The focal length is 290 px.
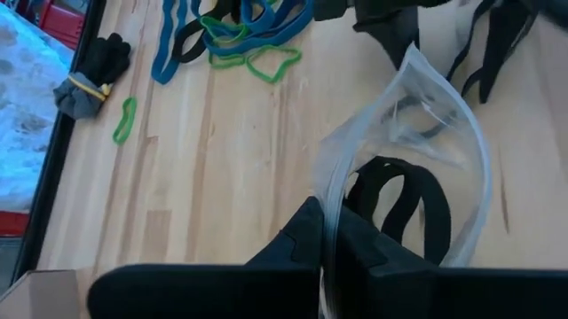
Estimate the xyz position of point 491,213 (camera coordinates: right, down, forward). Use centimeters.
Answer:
(14.1, 3.5, 19.6)

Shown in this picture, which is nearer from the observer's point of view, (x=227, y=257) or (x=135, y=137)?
(x=227, y=257)

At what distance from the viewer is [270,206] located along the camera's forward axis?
27.7cm

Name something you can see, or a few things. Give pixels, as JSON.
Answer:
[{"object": "clear plastic bag", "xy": [417, 133]}]

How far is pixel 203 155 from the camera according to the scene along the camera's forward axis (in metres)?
0.336

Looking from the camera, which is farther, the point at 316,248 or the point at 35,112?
the point at 35,112

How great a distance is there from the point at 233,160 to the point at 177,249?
0.117 meters

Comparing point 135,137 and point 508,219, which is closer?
point 508,219

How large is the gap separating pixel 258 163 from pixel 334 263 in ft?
0.726

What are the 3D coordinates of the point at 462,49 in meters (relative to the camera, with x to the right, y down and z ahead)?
(0.145, -0.093, 0.234)

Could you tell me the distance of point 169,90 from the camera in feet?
1.316

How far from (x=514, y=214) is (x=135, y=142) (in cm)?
43.0

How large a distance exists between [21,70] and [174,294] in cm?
154.6

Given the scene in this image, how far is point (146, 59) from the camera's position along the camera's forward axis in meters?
0.449

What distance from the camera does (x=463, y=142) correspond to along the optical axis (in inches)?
8.49

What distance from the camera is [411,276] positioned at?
0.129ft

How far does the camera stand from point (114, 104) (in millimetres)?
458

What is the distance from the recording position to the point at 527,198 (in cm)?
18.9
